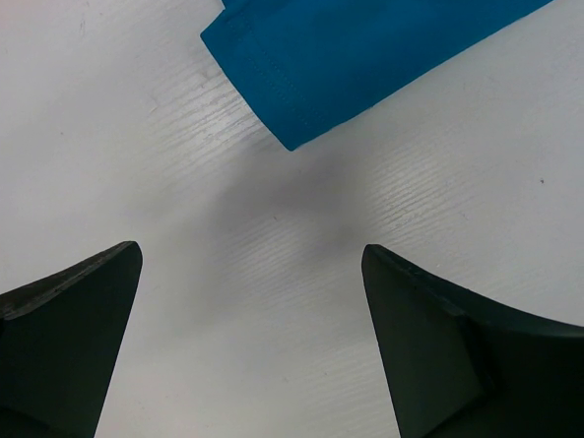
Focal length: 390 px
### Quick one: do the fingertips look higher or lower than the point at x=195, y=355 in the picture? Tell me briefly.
The fingertips are higher in the picture.

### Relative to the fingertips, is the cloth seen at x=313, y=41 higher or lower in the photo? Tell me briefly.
In the photo, the cloth seen at x=313, y=41 appears higher than the fingertips.

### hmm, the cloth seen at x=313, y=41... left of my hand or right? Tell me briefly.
Relative to the end effector, the cloth seen at x=313, y=41 falls on the right.

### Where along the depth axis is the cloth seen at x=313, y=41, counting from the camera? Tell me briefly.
Measured from the camera, the cloth seen at x=313, y=41 is 170 mm away.

